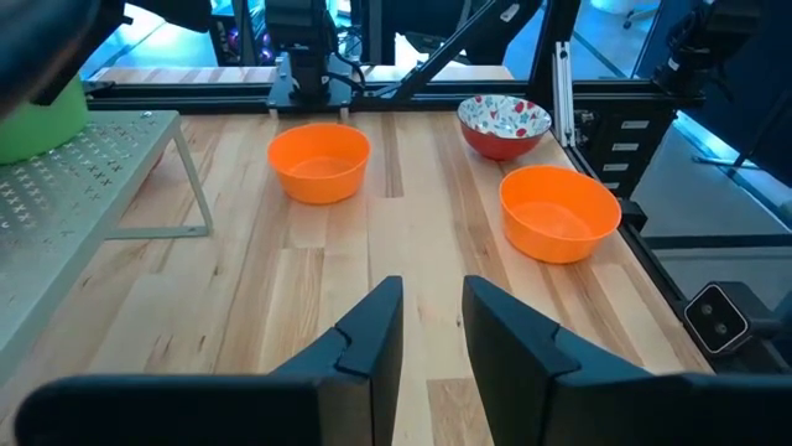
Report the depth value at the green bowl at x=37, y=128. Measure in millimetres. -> 269 millimetres.
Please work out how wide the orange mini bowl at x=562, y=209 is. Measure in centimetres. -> 11.4 centimetres.
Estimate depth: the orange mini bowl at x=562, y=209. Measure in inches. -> 18.0 inches.
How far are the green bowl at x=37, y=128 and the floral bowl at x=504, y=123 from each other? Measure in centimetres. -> 50.0 centimetres.
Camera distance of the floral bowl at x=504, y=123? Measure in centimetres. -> 56.7 centimetres.
